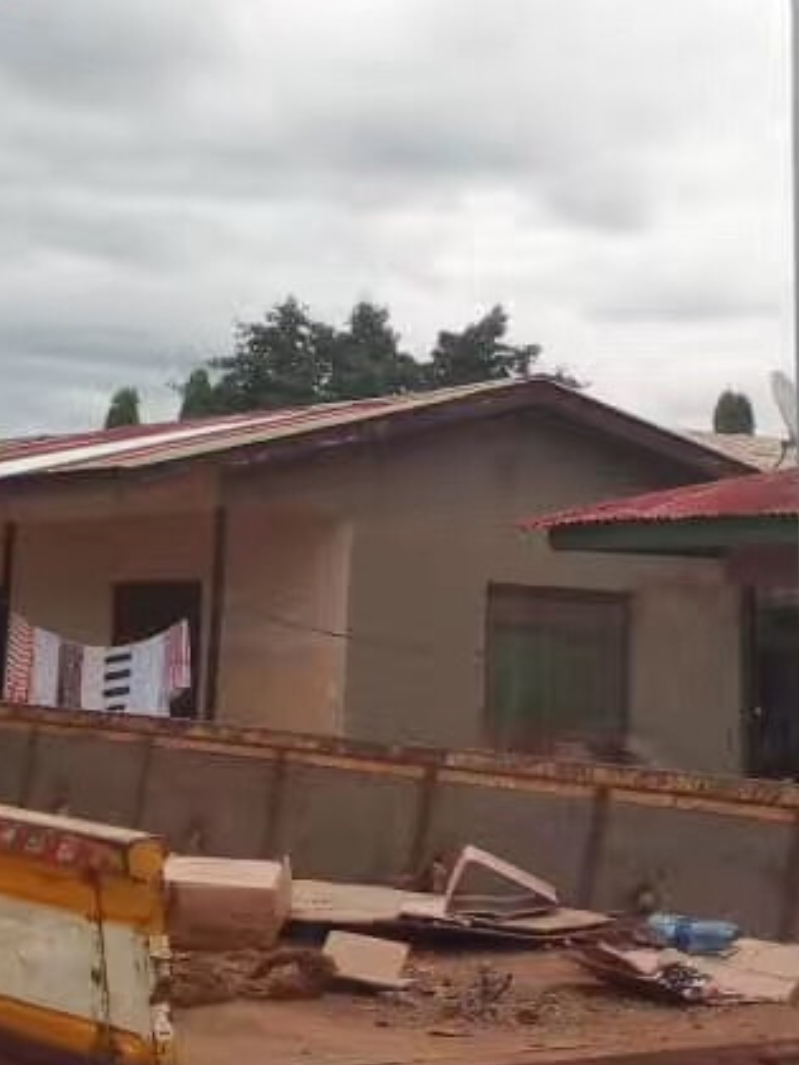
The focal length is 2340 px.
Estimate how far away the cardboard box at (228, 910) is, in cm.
539.1
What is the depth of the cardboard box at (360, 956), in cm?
531.2
